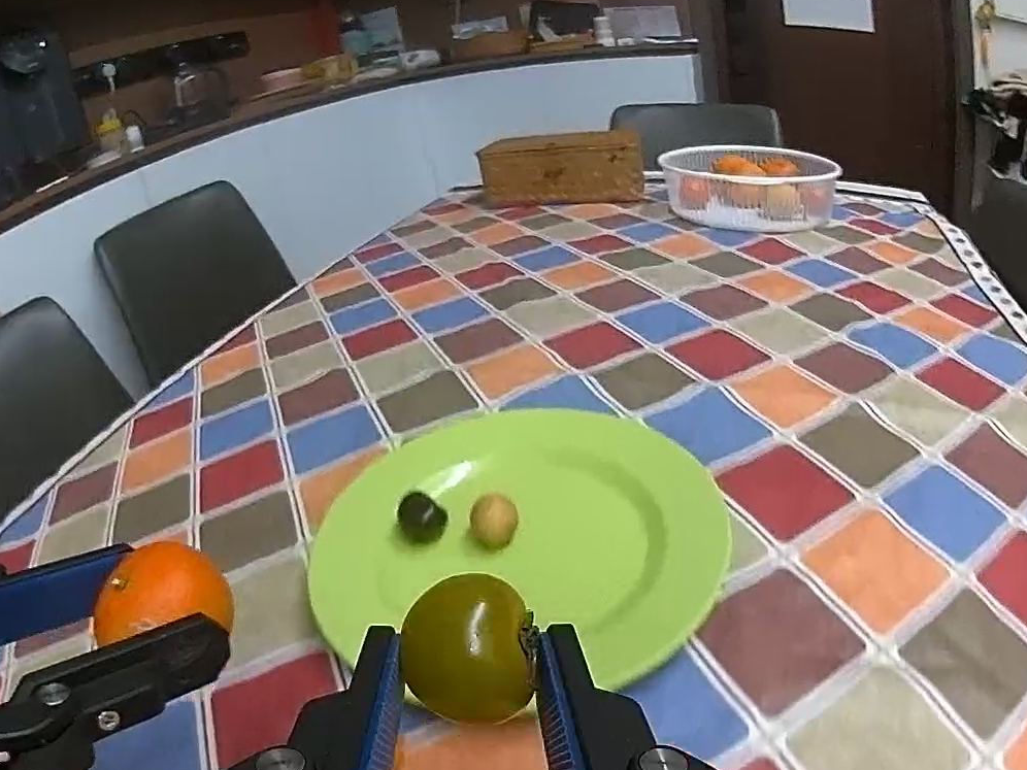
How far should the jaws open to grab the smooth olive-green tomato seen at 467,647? Roughly 0.9 in.
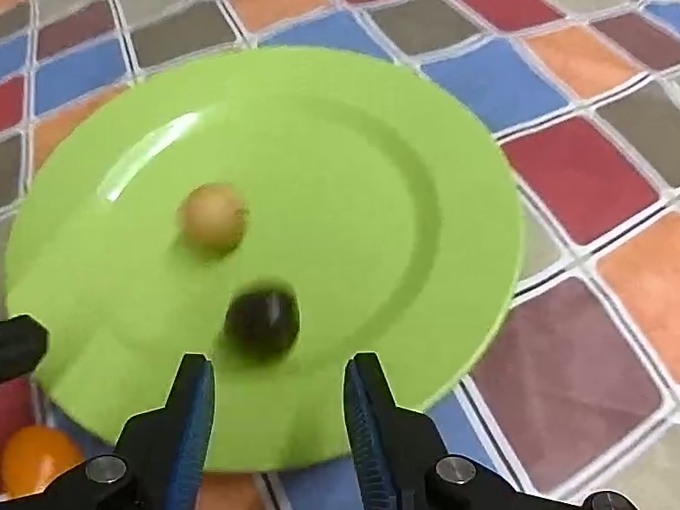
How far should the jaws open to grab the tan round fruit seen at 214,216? Roughly 1.1 in.
